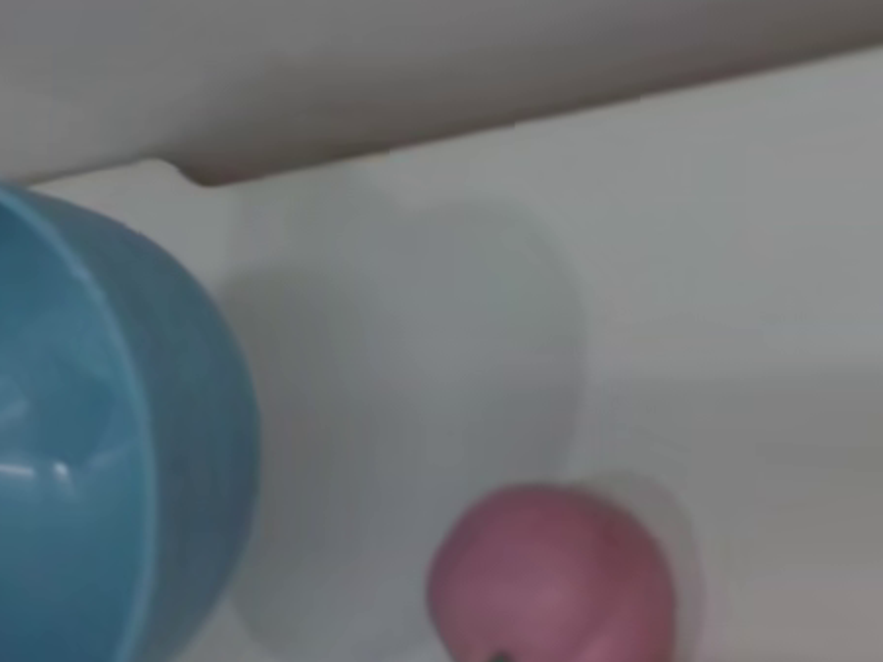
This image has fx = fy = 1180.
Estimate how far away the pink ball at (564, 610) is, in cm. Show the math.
Real size ≈ 6.2 cm
Opposite edges: (431, 610), (674, 610)
Size in the image = 674 - 431 = 243 px
Distance = focal length × real size / size in the image = 1180 × 6.2 / 243 = 30.1 cm
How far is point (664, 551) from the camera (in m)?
0.322
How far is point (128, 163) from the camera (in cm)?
56.6
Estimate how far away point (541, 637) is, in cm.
28.4
